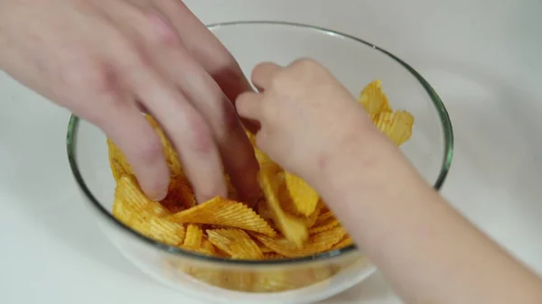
range delta pixel 460,173 minus pixel 154,26:
107 mm
the potato chip near 225,216 distance from lens:
483 mm
sensor-to-pixel 72,84 distance:
440 mm
